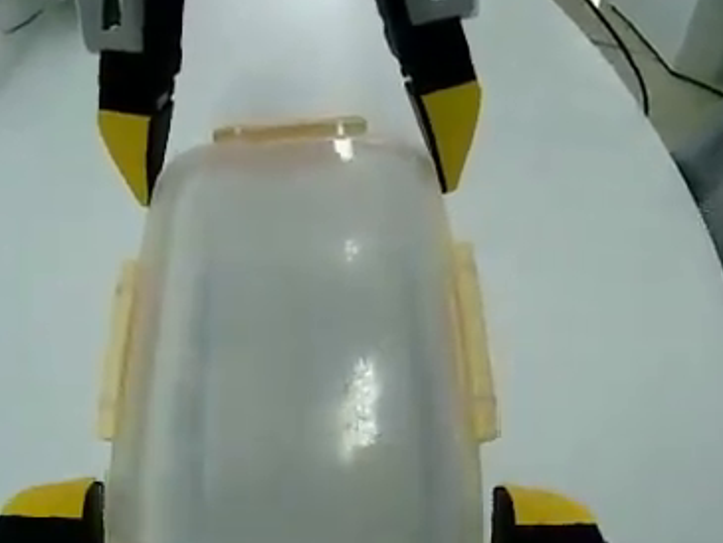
Q1. What depth does the camera see pixel column 313, row 387 at?
A) 3.3 cm
B) 32.4 cm
C) 7.1 cm
D) 15.2 cm
A1. D) 15.2 cm

Q2. What's the distance from my viewpoint to pixel column 4, row 109?
A) 30.3 cm
B) 48.6 cm
A2. A) 30.3 cm

Q3. Which is the closer of the two, pixel column 62, row 109 or pixel column 244, row 314?
A) pixel column 62, row 109
B) pixel column 244, row 314
A3. B) pixel column 244, row 314

Q4. Roughly how much farther back than pixel column 131, row 127 is pixel column 206, row 129?
A) 6.9 cm
B) 14.0 cm
A4. B) 14.0 cm

Q5. What depth does the camera see pixel column 189, row 327 at?
A) 15.5 cm
B) 28.8 cm
A5. A) 15.5 cm

Q6. Checking: how far is pixel column 4, row 109 from pixel column 62, row 109?
A) 21.0 cm
B) 11.5 cm
A6. B) 11.5 cm

